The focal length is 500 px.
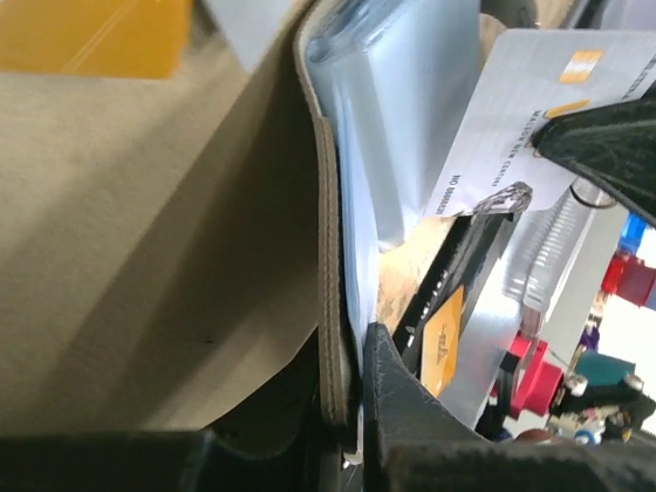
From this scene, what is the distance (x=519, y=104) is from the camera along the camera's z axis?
0.457 feet

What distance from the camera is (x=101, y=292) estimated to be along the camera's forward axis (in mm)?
100

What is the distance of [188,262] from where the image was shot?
0.384 ft

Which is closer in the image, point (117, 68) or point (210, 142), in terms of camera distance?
point (117, 68)

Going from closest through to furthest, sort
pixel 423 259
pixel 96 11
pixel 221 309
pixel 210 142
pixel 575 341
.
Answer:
1. pixel 96 11
2. pixel 210 142
3. pixel 221 309
4. pixel 423 259
5. pixel 575 341

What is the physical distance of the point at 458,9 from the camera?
0.469ft

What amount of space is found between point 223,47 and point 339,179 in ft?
0.12

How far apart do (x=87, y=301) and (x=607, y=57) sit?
135mm

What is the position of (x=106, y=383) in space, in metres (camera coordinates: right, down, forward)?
(-0.046, 0.029, 0.110)

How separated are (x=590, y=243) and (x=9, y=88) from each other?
2882mm

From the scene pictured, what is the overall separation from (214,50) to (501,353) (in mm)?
723

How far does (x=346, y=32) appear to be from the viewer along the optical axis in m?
0.12

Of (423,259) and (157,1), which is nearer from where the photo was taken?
(157,1)

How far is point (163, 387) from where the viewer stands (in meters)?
0.12

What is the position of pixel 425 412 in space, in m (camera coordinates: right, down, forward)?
(0.016, 0.027, 0.079)

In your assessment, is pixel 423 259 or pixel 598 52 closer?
pixel 598 52

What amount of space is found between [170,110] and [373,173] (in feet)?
0.21

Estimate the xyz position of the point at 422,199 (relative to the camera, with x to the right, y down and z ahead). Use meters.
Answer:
(0.034, -0.017, 0.180)

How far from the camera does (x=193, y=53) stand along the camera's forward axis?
0.10 meters

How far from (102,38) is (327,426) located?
6.9cm

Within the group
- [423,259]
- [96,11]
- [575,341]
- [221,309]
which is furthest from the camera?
[575,341]

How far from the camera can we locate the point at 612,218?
2574 millimetres

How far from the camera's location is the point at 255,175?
12.5 cm
